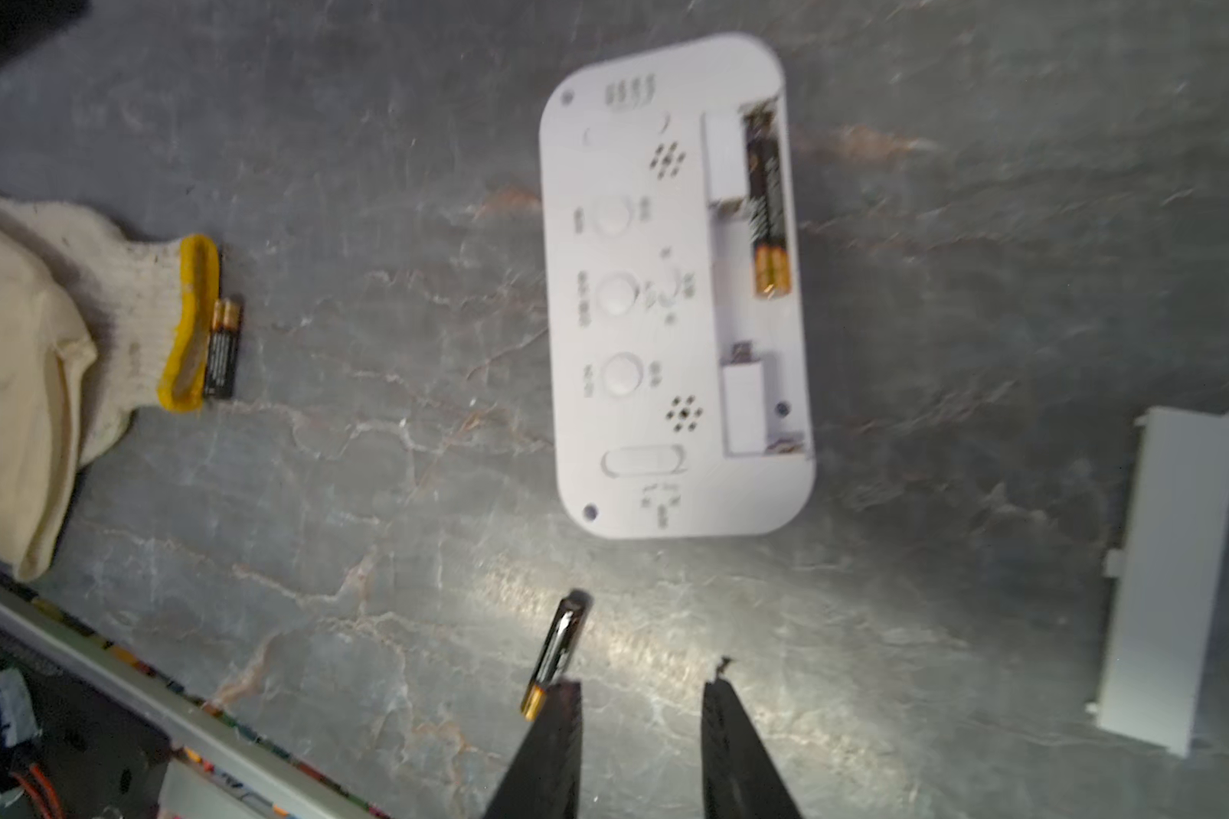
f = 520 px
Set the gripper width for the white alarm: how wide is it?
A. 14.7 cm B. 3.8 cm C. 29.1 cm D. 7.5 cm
D
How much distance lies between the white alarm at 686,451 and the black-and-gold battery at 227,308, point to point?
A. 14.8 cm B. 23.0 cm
B
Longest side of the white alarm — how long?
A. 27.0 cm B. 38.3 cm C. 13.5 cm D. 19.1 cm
C
